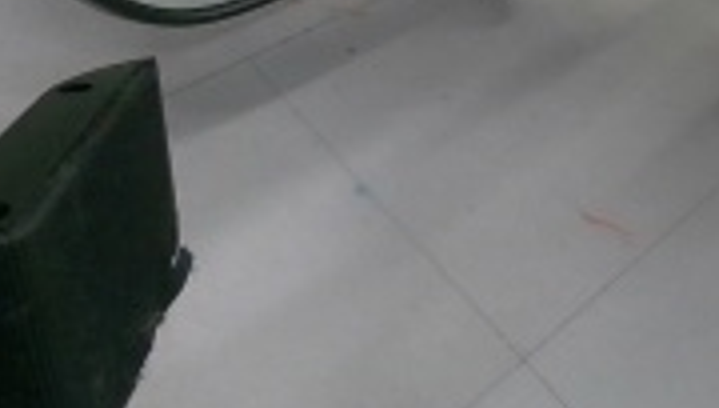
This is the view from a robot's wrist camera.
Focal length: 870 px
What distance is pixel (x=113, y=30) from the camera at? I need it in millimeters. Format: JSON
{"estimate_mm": 199}
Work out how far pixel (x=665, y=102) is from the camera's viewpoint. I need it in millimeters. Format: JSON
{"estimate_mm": 221}
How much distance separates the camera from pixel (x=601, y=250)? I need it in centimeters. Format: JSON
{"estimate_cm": 19.1}
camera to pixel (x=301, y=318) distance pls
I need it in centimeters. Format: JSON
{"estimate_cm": 16.8}
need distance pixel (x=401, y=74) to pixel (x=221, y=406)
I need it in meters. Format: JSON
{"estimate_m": 0.092}
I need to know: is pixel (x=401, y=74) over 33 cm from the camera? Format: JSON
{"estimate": false}
